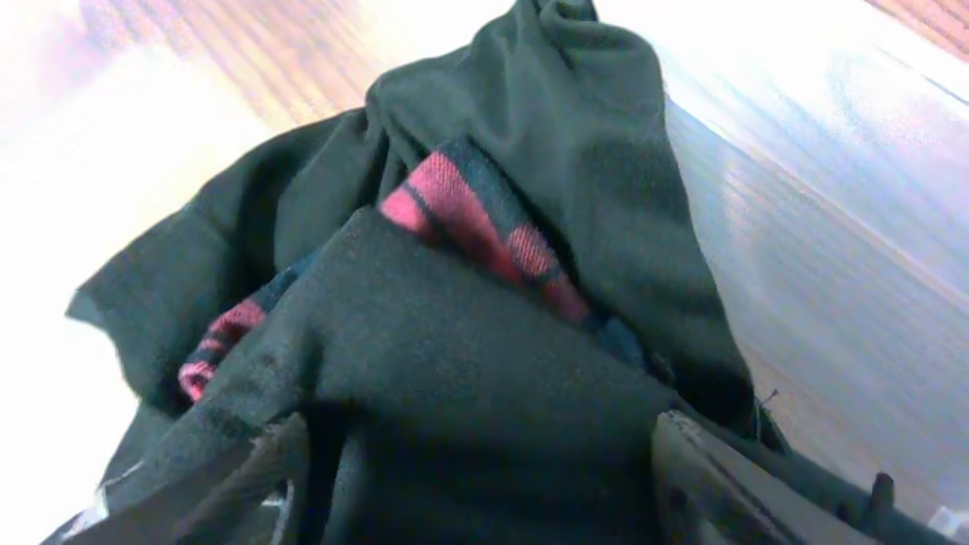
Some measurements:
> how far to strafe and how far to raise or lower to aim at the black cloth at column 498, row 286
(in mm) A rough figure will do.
right by 4 mm; up by 28 mm
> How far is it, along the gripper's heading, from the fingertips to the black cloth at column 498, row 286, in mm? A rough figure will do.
approximately 15 mm
